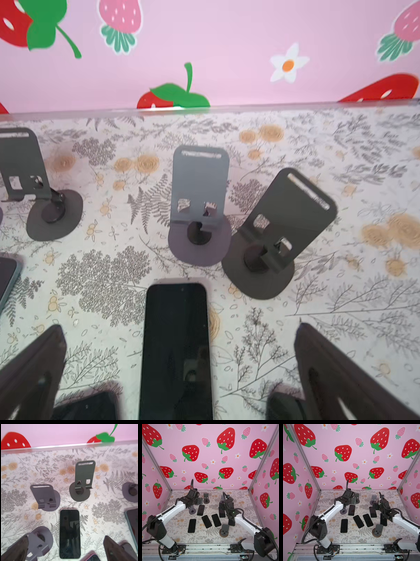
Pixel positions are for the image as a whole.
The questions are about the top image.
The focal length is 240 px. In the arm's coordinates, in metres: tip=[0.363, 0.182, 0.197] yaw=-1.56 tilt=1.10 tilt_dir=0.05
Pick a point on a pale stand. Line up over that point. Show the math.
Pale stand: at (198, 196)
Going straight down, the gripper lands at: (191, 367)
Gap right in the picture ≈ 0.016 m
Gap up in the picture ≈ 0.140 m
Picture right, in the arm's axes = (cos(yaw), sin(yaw)) = (cos(-1.56), sin(-1.56)) = (0.011, -1.000)
Picture up, in the arm's axes = (-sin(yaw), cos(yaw)) = (1.000, 0.011)
Move = gap right × picture right + gap up × picture up = 0.016 × (0.011, -1.000) + 0.140 × (1.000, 0.011) = (0.140, -0.014) m
Target = tip + move = (0.363, 0.182) + (0.140, -0.014) = (0.503, 0.168) m
Distance to move = √(0.140² + (-0.014)²) = 0.141 m
Lined up before the move (within 0.02 m)? 0.141 ≥ 0.02, so no
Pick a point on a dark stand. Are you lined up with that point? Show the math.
Dark stand: at (284, 226)
Going straight down, the gripper lands at: (191, 367)
Gap right in the picture ≈ 0.093 m
Gap up in the picture ≈ 0.098 m
Picture right, in the arm's axes = (cos(yaw), sin(yaw)) = (cos(-1.56), sin(-1.56)) = (0.011, -1.000)
Picture up, in the arm's axes = (-sin(yaw), cos(yaw)) = (1.000, 0.011)
Move = gap right × picture right + gap up × picture up = 0.093 × (0.011, -1.000) + 0.098 × (1.000, 0.011) = (0.099, -0.092) m
Target = tip + move = (0.363, 0.182) + (0.099, -0.092) = (0.462, 0.090) m
Distance to move = √(0.099² + (-0.092)²) = 0.135 m
Lined up (within 0.02 m)? 0.135 ≥ 0.02, so no
